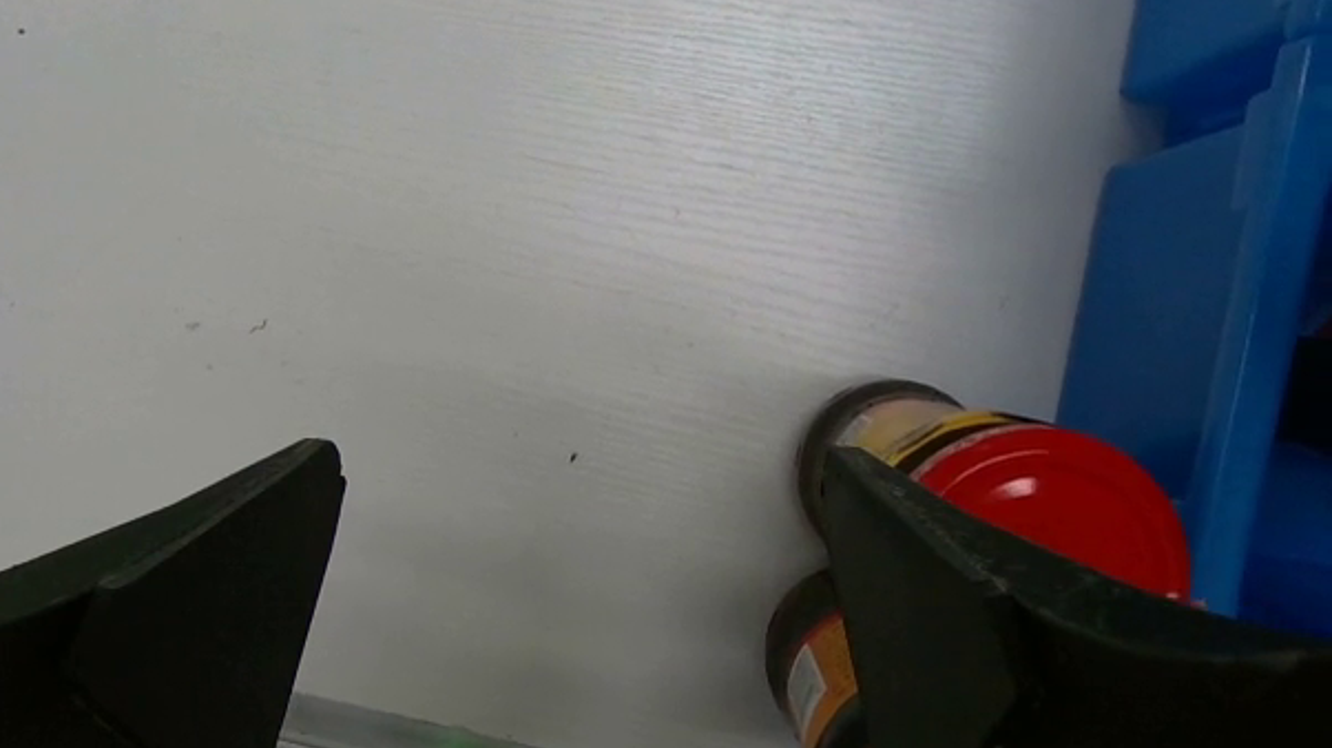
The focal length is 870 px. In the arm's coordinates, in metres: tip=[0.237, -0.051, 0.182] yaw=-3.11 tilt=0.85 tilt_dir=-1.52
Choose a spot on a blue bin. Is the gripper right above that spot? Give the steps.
Blue bin: pixel (1211, 242)
Spot straight below the gripper: (607, 395)
Gap right in the image ~ 0.164 m
Gap up in the image ~ 0.048 m
Image right, in the arm's axes = (cos(yaw), sin(yaw)) = (cos(-3.11), sin(-3.11)) = (-1.000, -0.032)
Image up, in the arm's axes = (-sin(yaw), cos(yaw)) = (0.032, -1.000)
Move = gap right * image right + gap up * image up = 0.164 * (-1.000, -0.032) + 0.048 * (0.032, -1.000) = (-0.162, -0.053) m
New position = tip + move = (0.237, -0.051) + (-0.162, -0.053) = (0.075, -0.104) m
Distance to move = sqrt((-0.162)**2 + (-0.053)**2) = 0.170 m
Lined up (within 0.02 m)? 0.170 >= 0.02, so no
